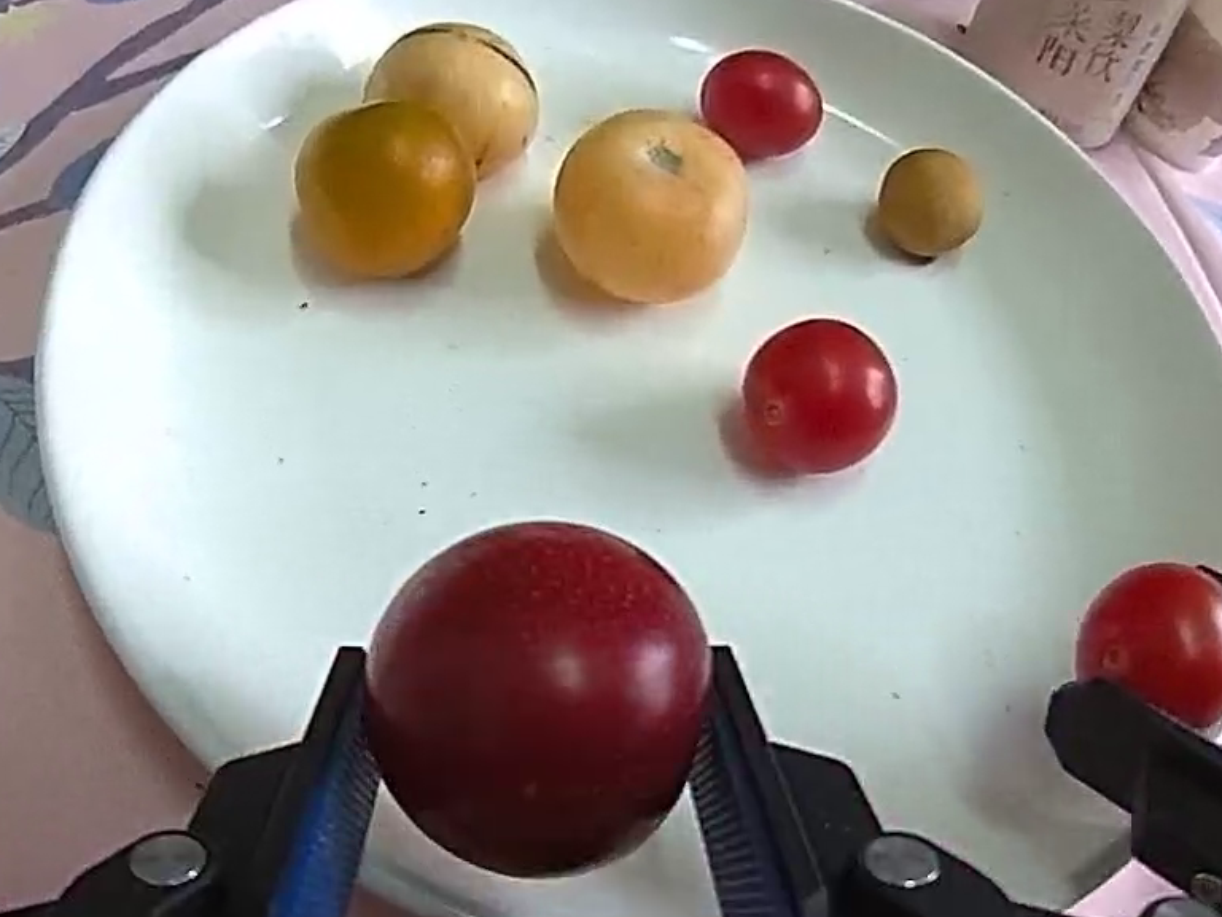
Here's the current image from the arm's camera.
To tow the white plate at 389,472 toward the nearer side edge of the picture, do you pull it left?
yes
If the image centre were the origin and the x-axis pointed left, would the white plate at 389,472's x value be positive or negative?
positive
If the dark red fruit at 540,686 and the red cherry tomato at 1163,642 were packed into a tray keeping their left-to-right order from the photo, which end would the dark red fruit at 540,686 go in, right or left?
left
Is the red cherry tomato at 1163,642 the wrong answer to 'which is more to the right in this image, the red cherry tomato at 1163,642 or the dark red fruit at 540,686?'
no
